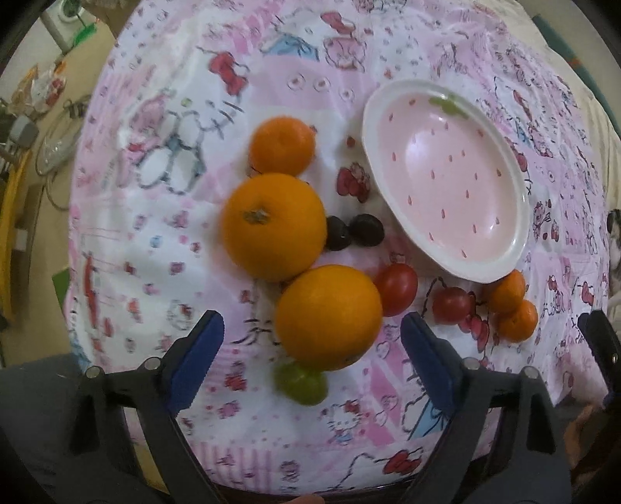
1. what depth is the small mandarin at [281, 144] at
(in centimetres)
13.6 centimetres
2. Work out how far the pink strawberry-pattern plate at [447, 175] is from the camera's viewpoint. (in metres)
0.191 metres
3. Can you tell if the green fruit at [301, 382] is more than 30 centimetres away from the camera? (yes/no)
No
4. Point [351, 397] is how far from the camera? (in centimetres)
14.5 centimetres
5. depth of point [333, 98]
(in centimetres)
17.0 centimetres
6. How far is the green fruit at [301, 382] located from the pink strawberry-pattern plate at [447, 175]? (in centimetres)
21.0 centimetres
